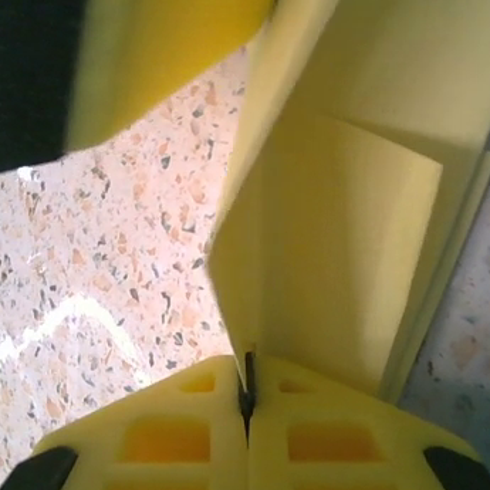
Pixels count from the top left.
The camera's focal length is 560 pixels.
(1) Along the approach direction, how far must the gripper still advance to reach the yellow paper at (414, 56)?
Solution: It's 0.5 in.
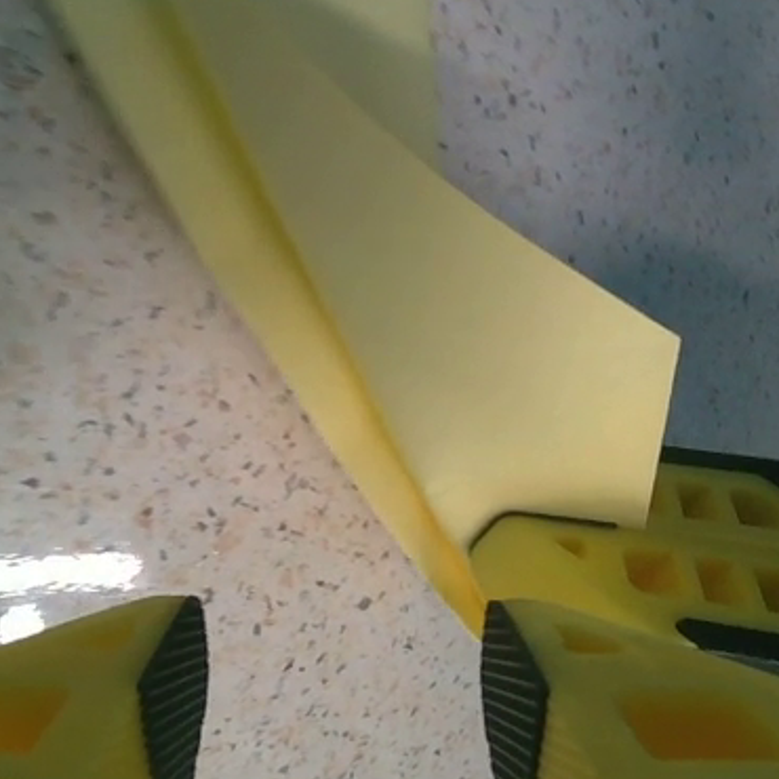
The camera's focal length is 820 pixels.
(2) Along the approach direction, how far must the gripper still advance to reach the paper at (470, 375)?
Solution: It's 2.2 in.
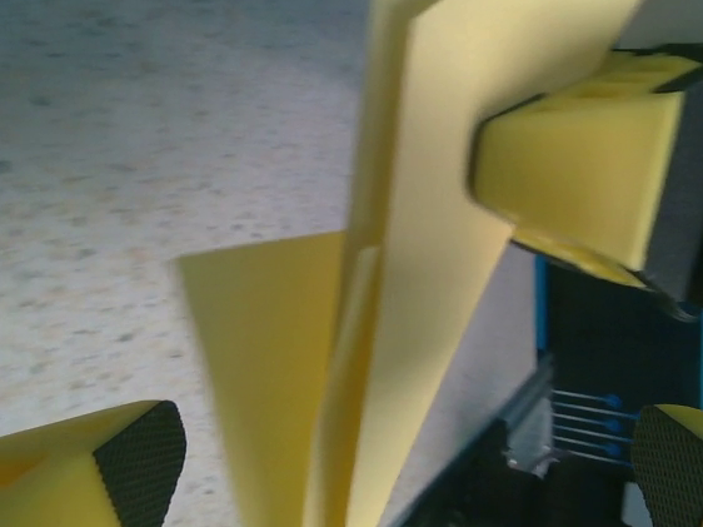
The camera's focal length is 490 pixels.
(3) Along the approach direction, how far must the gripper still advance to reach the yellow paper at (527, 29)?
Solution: It's 1.3 in.
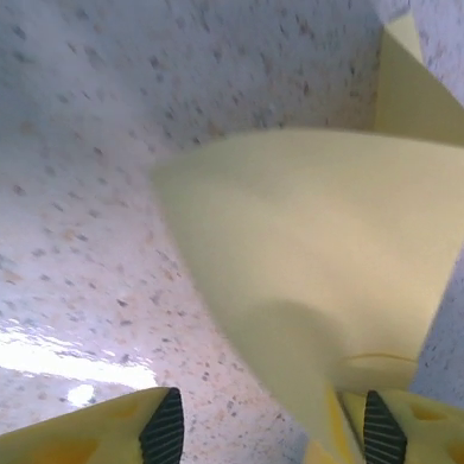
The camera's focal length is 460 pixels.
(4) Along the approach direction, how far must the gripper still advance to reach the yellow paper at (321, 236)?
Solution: It's 2.2 in.
